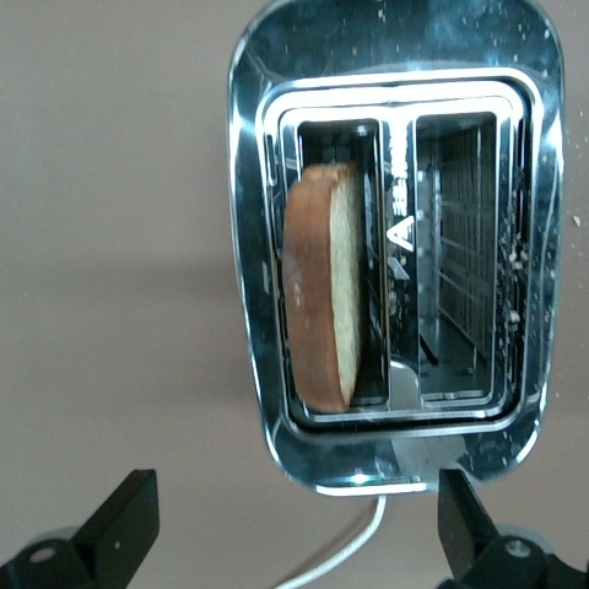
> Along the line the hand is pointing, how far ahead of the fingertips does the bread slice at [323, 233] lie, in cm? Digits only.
1.8
